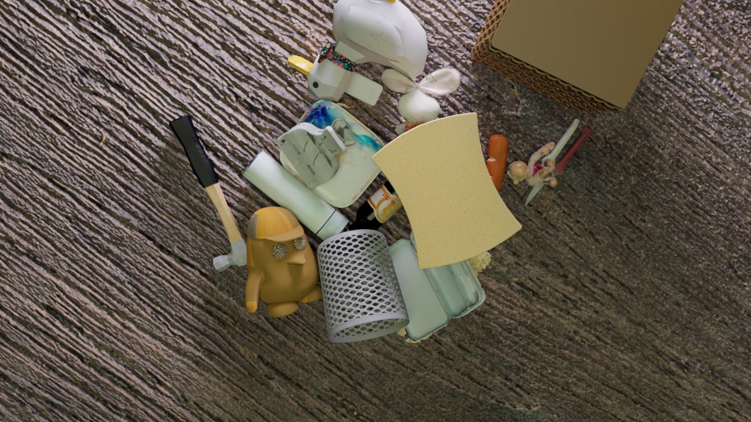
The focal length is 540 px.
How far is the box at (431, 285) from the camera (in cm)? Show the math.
Opposite edges: (399, 239), (443, 327)
Actual size across the line of sight: about 19.7 cm
Apparent size = sqrt((443 - 399)^2 + (327 - 239)^2) = 98 px
Depth = focal length * actual size / apparent size = 540 * 19.7 / 98 = 108.6 cm
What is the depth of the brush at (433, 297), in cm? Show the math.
Opposite edges: (409, 240), (409, 342)
Actual size across the line of sight: about 21.6 cm
Apparent size = 342 - 240 = 102 px
Depth = focal length * actual size / apparent size = 540 * 21.6 / 102 = 114.4 cm
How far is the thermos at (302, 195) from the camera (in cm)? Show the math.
Opposite edges: (250, 161), (339, 233)
Actual size across the line of sight: about 23.2 cm
Apparent size = sqrt((339 - 250)^2 + (233 - 161)^2) = 114 px
Depth = focal length * actual size / apparent size = 540 * 23.2 / 114 = 109.9 cm
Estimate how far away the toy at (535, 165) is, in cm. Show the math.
Opposite edges: (507, 167), (555, 166)
Actual size across the line of sight: about 9.3 cm
Apparent size = sqrt((555 - 507)^2 + (167 - 166)^2) = 48 px
Depth = focal length * actual size / apparent size = 540 * 9.3 / 48 = 104.6 cm
